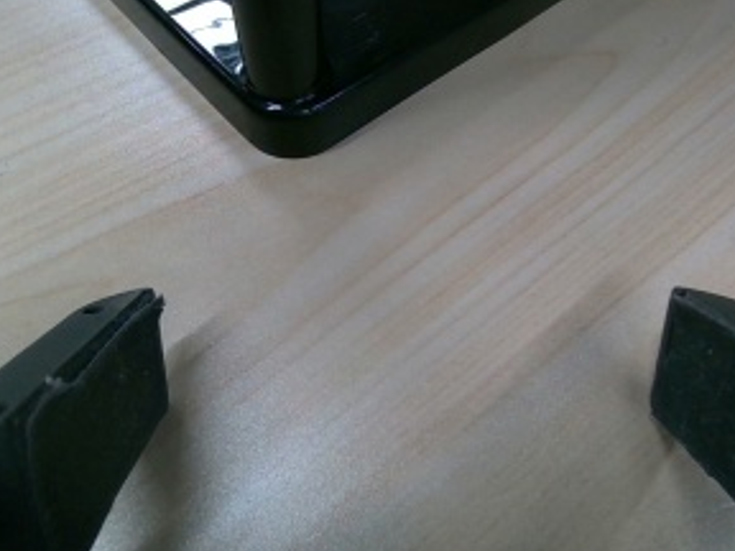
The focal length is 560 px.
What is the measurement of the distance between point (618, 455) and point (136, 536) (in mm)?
81

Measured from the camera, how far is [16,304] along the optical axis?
10.5cm

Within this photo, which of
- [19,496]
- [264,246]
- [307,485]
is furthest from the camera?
[264,246]

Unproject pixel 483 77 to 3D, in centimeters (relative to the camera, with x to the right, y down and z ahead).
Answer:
(2.8, -4.9, 13.7)

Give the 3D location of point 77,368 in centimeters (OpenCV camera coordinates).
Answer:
(-3.5, 1.1, 6.5)

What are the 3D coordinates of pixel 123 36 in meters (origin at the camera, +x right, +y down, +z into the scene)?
(-0.062, -0.061, 0.140)

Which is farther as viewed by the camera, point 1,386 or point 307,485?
point 307,485

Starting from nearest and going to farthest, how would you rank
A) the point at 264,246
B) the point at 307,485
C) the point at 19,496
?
the point at 19,496, the point at 307,485, the point at 264,246

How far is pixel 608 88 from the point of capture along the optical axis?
13.6 centimetres

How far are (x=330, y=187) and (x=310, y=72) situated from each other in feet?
0.08

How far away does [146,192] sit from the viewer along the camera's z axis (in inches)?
4.63

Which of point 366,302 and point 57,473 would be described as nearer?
point 57,473

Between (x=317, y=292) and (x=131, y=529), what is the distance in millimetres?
51

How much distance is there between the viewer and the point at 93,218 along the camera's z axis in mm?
114

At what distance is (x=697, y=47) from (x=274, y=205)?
11.7 centimetres

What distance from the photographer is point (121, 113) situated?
0.420 ft

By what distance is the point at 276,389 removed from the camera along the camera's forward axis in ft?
0.33

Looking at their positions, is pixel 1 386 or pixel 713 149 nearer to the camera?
pixel 1 386

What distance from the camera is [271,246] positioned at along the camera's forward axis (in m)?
0.11

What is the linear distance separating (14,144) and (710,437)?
145 mm

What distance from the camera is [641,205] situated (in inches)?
4.72

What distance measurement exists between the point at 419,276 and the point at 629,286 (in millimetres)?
41

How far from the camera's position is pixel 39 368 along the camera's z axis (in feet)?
0.21
